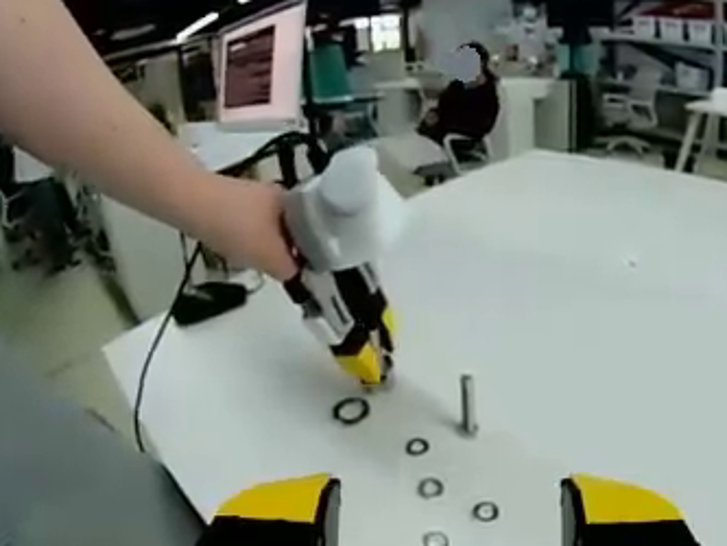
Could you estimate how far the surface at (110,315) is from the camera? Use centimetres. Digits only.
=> 228.3
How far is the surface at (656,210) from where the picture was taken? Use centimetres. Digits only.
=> 72.2
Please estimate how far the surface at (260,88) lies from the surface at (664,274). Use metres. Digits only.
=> 0.770
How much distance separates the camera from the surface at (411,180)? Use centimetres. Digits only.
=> 255.3
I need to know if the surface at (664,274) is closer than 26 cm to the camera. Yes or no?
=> no
